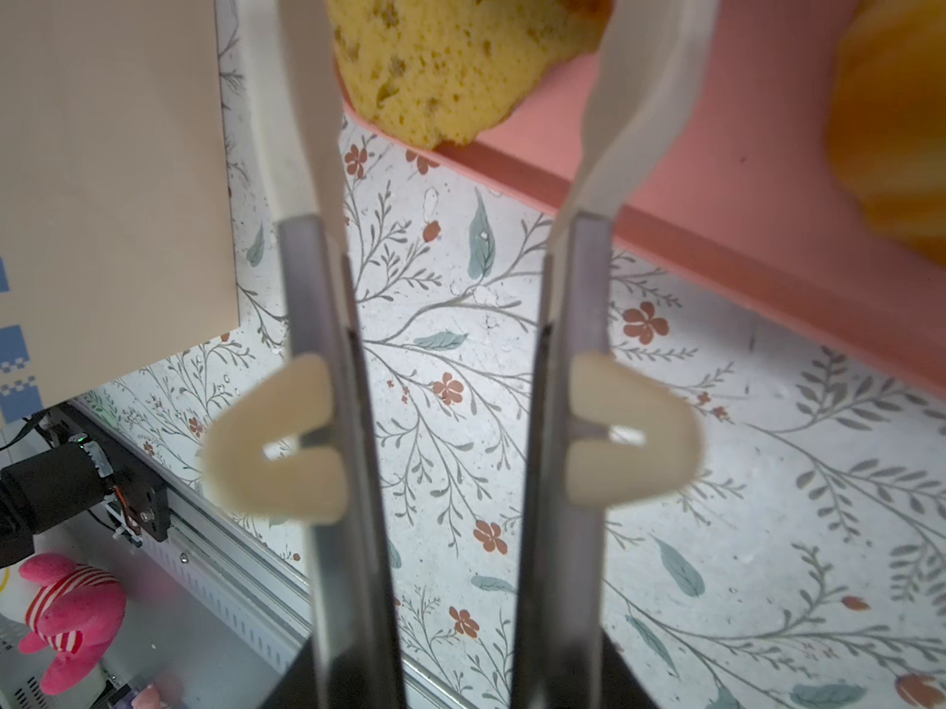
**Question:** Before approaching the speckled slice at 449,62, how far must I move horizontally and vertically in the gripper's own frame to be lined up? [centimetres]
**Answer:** 0.1 left / 10.5 up

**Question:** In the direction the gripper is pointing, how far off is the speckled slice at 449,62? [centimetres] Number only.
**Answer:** 8.0

